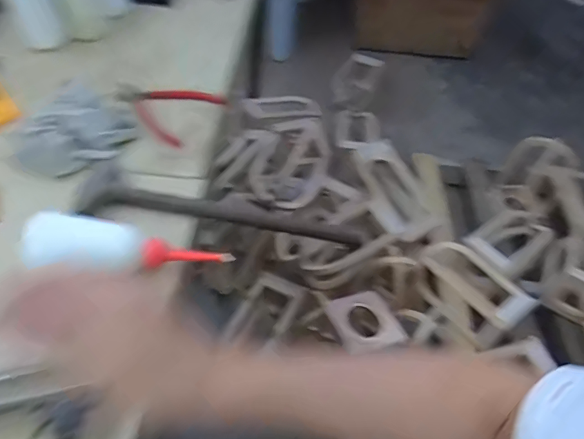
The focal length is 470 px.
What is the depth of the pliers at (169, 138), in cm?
64.6
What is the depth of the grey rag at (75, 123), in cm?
58.3
